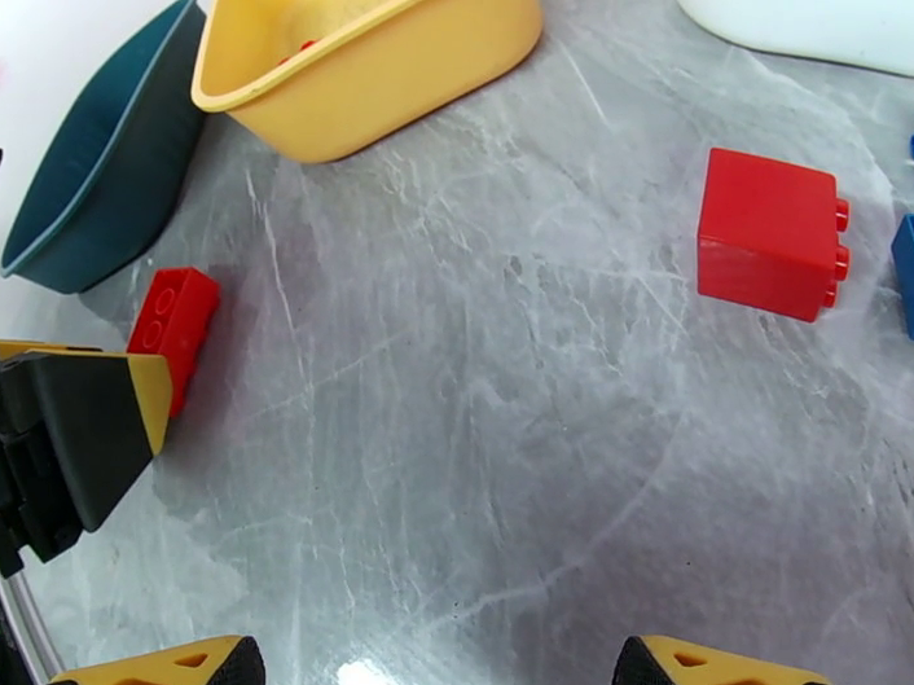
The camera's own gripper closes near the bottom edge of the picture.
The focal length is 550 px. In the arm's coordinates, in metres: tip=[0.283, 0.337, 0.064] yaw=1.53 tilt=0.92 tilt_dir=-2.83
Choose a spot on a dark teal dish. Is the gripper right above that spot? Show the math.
Dark teal dish: pixel (102, 194)
Going straight down, the gripper lands at: (526, 641)
Gap right in the image ≈ -0.196 m
Gap up in the image ≈ 0.199 m
Image right, in the arm's axes = (cos(yaw), sin(yaw)) = (cos(1.53), sin(1.53)) = (0.041, 0.999)
Image up, in the arm's axes = (-sin(yaw), cos(yaw)) = (-0.999, 0.041)
Move = gap right * image right + gap up * image up = -0.196 * (0.041, 0.999) + 0.199 * (-0.999, 0.041) = (-0.207, -0.188) m
Target = tip + move = (0.283, 0.337) + (-0.207, -0.188) = (0.076, 0.149) m
Length of the move = sqrt((-0.207)^2 + (-0.188)^2) = 0.280 m
Lined up (within 0.02 m)? 0.280 >= 0.02, so no
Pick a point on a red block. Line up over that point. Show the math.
Red block: pixel (770, 253)
Going straight down, the gripper lands at: (526, 641)
Gap right in the image ≈ 0.078 m
Gap up in the image ≈ 0.085 m
Image right, in the arm's axes = (cos(yaw), sin(yaw)) = (cos(1.53), sin(1.53)) = (0.041, 0.999)
Image up, in the arm's axes = (-sin(yaw), cos(yaw)) = (-0.999, 0.041)
Move = gap right * image right + gap up * image up = 0.078 * (0.041, 0.999) + 0.085 * (-0.999, 0.041) = (-0.082, 0.081) m
Target = tip + move = (0.283, 0.337) + (-0.082, 0.081) = (0.201, 0.418) m
Length of the move = sqrt((-0.082)^2 + 0.081^2) = 0.115 m
Lined up before the move (within 0.02 m)? 0.115 >= 0.02, so no
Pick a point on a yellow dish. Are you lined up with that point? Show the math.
Yellow dish: pixel (382, 61)
Going straight down, the gripper lands at: (526, 641)
Gap right in the image ≈ -0.026 m
Gap up in the image ≈ 0.191 m
Image right, in the arm's axes = (cos(yaw), sin(yaw)) = (cos(1.53), sin(1.53)) = (0.041, 0.999)
Image up, in the arm's axes = (-sin(yaw), cos(yaw)) = (-0.999, 0.041)
Move = gap right * image right + gap up * image up = -0.026 * (0.041, 0.999) + 0.191 * (-0.999, 0.041) = (-0.192, -0.018) m
Target = tip + move = (0.283, 0.337) + (-0.192, -0.018) = (0.091, 0.319) m
Length of the move = sqrt((-0.192)^2 + (-0.018)^2) = 0.193 m
Lined up (within 0.02 m)? 0.193 >= 0.02, so no
